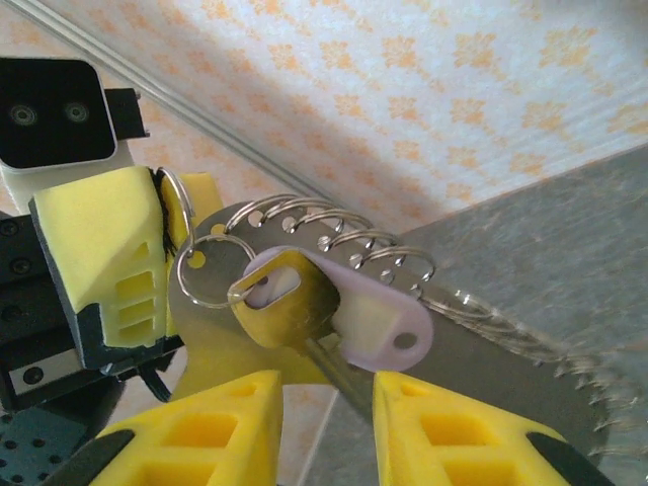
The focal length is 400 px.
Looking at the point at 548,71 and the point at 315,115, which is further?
the point at 315,115

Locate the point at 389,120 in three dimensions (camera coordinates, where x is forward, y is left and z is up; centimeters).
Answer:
(62.3, -9.6, 18.7)

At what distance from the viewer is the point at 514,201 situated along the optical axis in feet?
2.009

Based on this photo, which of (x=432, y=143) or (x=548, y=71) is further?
(x=432, y=143)

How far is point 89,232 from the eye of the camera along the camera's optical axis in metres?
0.098

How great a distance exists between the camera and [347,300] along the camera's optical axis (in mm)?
98

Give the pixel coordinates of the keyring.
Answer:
(386, 326)

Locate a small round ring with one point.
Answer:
(179,276)

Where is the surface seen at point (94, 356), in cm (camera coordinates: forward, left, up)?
(12.4, 7.4, -3.7)

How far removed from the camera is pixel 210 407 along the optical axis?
0.071m

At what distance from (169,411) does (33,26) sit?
3.069ft

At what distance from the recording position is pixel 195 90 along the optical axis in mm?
768

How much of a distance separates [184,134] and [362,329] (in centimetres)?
81.0

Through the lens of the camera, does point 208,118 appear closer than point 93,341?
No

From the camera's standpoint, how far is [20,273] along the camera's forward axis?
0.140 metres

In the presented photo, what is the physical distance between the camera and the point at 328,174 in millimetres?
840

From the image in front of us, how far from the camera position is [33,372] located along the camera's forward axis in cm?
14.0

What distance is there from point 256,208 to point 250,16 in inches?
21.98

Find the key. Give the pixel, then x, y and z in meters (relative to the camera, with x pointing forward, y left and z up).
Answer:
[294, 312], at (0.097, 0.008, -0.018)

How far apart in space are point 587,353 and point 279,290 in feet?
1.350
